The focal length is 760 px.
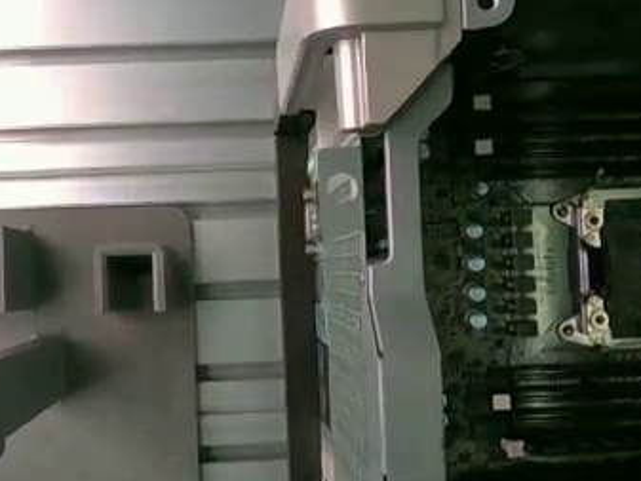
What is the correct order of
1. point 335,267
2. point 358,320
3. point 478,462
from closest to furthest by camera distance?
point 358,320 → point 335,267 → point 478,462

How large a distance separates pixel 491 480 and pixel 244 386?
12.3cm

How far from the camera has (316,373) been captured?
0.353m

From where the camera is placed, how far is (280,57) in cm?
30.0

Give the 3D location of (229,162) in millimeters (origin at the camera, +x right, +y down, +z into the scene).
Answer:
(-45, -38, 372)

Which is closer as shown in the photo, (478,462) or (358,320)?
(358,320)

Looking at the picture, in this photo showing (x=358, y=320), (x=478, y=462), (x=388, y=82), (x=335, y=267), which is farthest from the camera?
(x=478, y=462)

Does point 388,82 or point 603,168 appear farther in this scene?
point 603,168

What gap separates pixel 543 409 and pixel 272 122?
187 mm

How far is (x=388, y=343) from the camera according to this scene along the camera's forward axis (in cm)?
20.7

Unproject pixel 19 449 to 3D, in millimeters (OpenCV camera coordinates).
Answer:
(-144, 100, 347)

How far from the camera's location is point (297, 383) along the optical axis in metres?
0.353

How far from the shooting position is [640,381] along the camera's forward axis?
0.368 meters

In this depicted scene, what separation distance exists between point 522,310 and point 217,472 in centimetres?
16.4

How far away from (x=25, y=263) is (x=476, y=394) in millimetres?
219

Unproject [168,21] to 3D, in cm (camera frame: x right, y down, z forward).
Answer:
(-7.6, -10.9, 37.1)

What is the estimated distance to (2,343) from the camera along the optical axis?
1.143 ft

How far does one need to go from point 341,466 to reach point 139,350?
12.0 cm

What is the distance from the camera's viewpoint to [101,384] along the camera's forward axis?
35.4 cm

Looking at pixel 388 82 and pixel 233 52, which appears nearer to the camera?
pixel 388 82

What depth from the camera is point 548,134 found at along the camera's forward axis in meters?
0.367

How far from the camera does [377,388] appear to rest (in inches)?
8.10

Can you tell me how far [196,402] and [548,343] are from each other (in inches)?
6.63
